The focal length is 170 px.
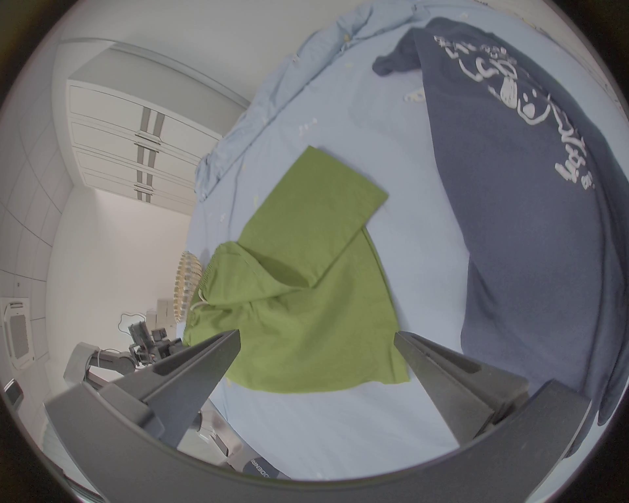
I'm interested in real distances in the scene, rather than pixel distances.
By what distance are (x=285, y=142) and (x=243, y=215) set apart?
0.204 m

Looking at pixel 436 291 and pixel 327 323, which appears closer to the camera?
pixel 436 291

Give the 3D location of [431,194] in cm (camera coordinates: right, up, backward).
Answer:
(11.3, 5.5, -13.7)

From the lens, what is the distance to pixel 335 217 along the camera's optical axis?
0.200m

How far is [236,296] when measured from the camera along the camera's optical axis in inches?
10.91

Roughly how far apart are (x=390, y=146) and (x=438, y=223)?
4.47 inches

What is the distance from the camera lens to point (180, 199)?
1.673 metres

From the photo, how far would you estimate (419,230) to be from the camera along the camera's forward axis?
140 mm

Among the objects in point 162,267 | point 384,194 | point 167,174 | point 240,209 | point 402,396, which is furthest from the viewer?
point 162,267

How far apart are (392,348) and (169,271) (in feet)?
10.667

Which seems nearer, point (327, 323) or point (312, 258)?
point (327, 323)

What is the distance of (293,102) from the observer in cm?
40.3

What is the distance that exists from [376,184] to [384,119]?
4.33 inches

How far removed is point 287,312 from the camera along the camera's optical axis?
20.8 cm

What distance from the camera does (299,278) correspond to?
210 millimetres

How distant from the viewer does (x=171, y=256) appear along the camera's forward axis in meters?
2.200

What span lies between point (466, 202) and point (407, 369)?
0.495 feet

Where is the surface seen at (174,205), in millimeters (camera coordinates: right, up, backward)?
(-1796, 603, -1761)

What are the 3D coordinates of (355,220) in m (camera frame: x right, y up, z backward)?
(0.046, 0.035, -0.182)

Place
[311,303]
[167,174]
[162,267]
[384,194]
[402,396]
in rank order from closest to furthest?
[402,396], [384,194], [311,303], [167,174], [162,267]

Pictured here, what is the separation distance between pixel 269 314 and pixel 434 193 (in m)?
0.245

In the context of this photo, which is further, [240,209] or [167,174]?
[167,174]

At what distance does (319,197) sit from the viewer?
0.736 ft
